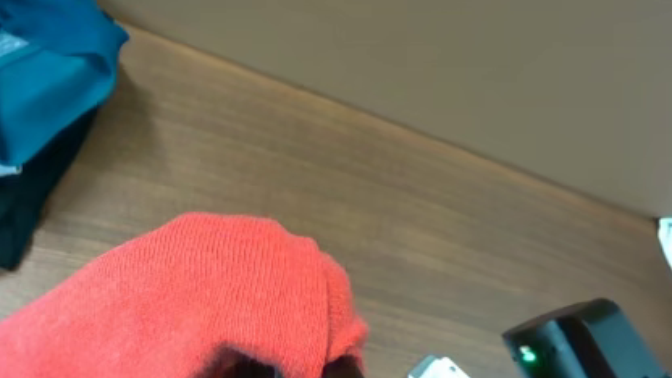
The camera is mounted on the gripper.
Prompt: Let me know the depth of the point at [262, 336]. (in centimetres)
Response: 8.2 centimetres.

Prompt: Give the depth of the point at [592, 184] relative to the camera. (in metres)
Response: 0.723 metres.

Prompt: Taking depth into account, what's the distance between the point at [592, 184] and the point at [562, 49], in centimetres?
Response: 26.3 centimetres.

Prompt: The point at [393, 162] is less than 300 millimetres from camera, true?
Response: No.

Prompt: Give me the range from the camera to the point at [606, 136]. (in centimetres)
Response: 63.6 centimetres.

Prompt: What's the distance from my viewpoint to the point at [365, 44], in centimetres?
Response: 54.6 centimetres.

